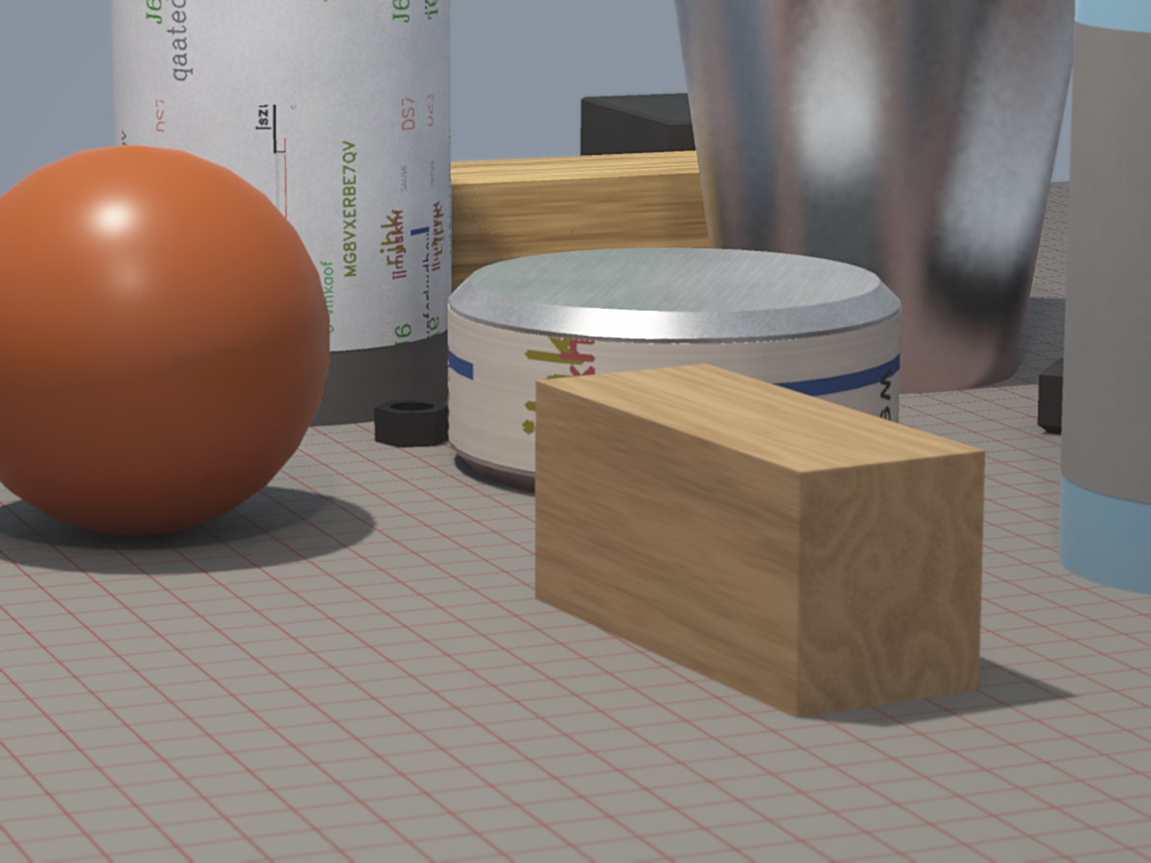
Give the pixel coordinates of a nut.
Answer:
[411, 423]

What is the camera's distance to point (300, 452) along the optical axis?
0.689 m

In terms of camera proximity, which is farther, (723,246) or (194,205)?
(723,246)

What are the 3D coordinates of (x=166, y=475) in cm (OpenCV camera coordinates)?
(-6.7, 0.7, 59.3)

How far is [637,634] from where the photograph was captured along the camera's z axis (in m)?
0.548

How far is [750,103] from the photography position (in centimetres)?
73.8

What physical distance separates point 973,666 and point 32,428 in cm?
16.5

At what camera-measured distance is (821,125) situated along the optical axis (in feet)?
2.399

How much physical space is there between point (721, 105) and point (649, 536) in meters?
0.222

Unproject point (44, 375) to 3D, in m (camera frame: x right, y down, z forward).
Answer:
(-0.086, -0.009, 0.586)

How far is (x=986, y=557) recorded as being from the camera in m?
0.605

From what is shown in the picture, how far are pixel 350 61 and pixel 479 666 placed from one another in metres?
0.199

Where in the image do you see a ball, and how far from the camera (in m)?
[152, 339], 0.584 m

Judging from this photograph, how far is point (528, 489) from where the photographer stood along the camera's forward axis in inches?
25.77

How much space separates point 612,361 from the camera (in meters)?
0.637

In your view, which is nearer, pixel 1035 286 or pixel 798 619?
pixel 798 619

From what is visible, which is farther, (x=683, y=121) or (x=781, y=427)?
(x=683, y=121)

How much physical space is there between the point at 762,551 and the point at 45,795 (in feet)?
0.358

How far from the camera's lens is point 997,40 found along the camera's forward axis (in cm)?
72.8
